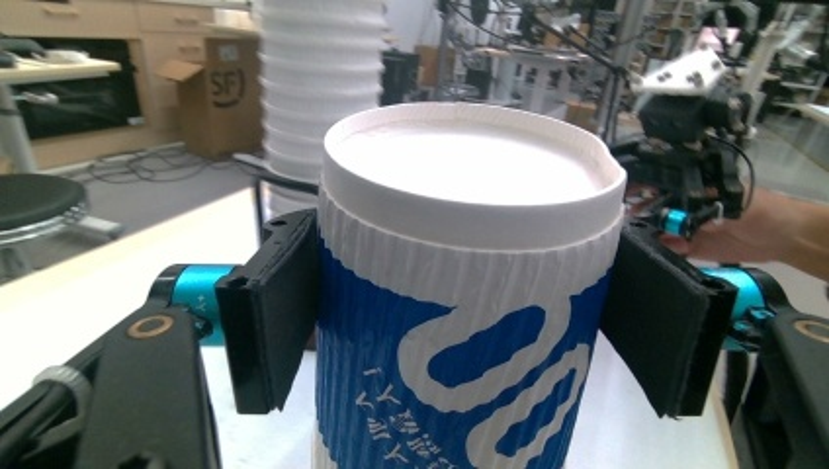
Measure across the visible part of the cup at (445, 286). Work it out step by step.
True size ≈ 5.1 cm
Edges: (323, 284), (604, 290)
Size in the image = √((604 − 323)² + (290 − 284)²) = 281 px
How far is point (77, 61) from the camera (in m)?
1.275
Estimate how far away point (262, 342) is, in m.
0.071
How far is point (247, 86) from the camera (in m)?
2.419
